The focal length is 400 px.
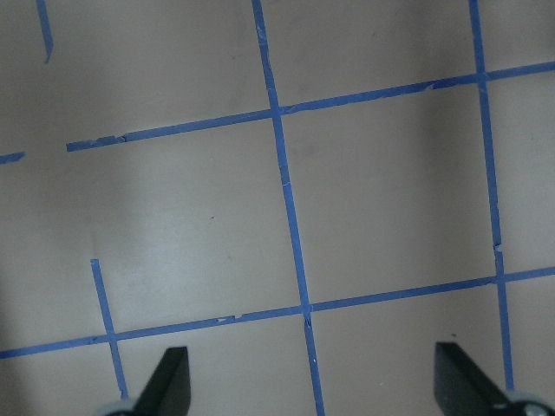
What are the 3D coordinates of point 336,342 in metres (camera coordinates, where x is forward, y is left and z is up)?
(0.504, -0.072, -0.168)

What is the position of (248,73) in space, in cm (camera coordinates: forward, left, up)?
(46.3, 3.5, 15.5)

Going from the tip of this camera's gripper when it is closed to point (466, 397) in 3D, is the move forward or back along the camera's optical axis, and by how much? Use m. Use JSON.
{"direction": "back", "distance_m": 0.040}

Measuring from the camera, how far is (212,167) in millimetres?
478

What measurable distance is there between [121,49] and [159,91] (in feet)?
0.207

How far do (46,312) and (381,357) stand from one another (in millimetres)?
425

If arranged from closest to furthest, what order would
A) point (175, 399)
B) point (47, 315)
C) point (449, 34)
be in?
point (175, 399) < point (449, 34) < point (47, 315)

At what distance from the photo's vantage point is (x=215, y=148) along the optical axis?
1.558 ft

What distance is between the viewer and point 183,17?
45.6 cm

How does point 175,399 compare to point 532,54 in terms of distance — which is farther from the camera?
point 532,54

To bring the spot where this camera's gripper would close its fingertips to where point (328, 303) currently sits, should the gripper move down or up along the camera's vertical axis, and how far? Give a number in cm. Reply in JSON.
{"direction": "down", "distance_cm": 6.0}

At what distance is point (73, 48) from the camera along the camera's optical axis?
0.463 meters

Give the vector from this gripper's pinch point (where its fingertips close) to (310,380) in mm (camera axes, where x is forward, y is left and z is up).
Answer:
(351, -28, -162)

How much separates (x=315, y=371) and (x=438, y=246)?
0.715ft

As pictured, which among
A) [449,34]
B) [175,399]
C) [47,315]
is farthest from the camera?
[47,315]

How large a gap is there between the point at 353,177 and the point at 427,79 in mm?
139

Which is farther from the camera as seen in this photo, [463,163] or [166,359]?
[463,163]

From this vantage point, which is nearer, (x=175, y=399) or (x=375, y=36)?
(x=175, y=399)

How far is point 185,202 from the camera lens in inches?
19.05

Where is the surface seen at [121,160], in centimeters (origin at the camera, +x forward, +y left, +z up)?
(47.9, 18.7, 5.6)

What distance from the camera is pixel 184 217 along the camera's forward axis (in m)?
0.486

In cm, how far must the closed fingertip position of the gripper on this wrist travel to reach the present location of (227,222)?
33.7

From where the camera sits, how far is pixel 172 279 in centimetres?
49.7

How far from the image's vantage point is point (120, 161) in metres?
0.479

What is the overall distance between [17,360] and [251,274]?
0.324 m

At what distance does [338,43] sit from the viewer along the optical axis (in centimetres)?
45.7

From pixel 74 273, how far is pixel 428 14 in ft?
1.700
